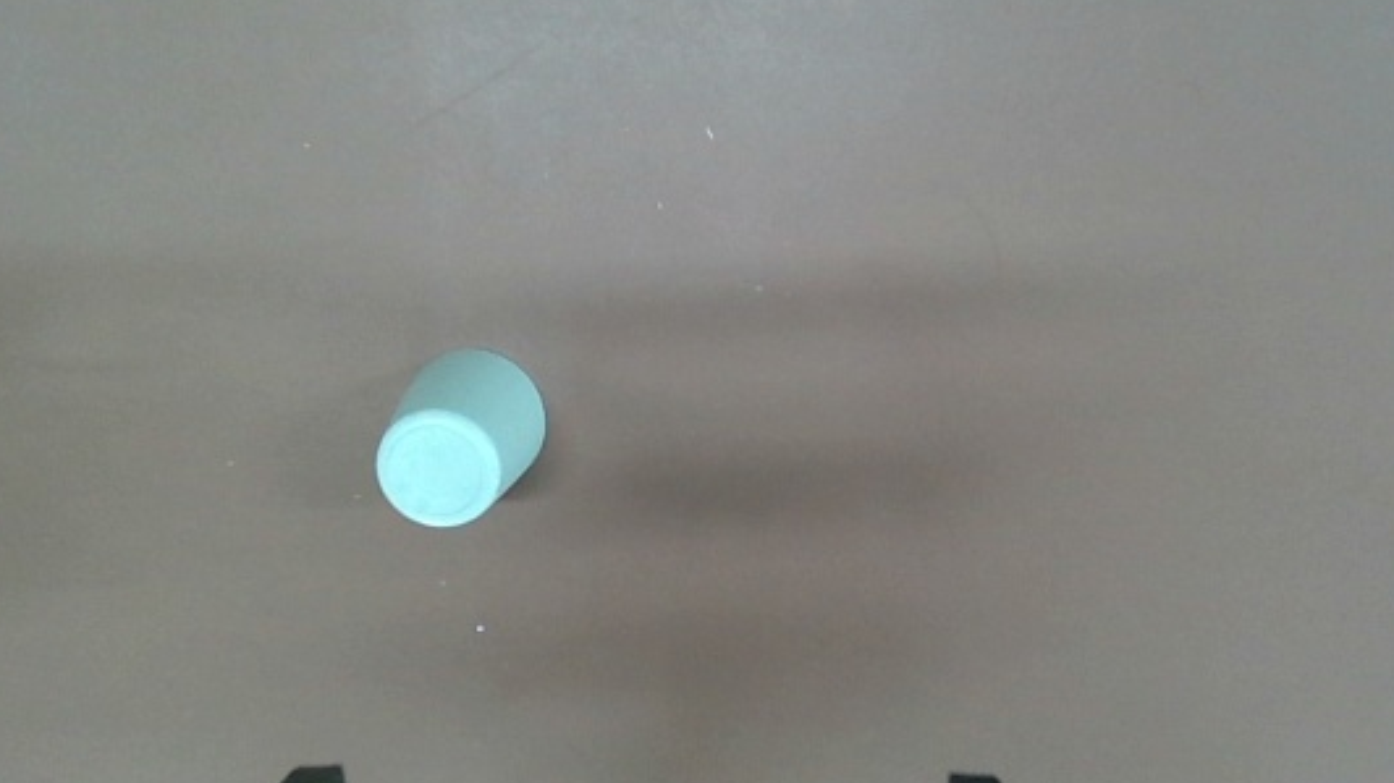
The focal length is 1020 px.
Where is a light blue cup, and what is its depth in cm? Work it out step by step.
Location: (465, 438)
Edges: (402, 401), (518, 478)
Apparent span = √((518 − 402)² + (478 − 401)²) = 139 px
Real span ≈ 6.3 cm
Depth = focal length × real span / apparent span = 1020 × 6.3 / 139 = 46.2 cm
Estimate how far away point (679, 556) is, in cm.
55.9
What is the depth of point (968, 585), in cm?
56.4
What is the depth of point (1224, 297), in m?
0.517
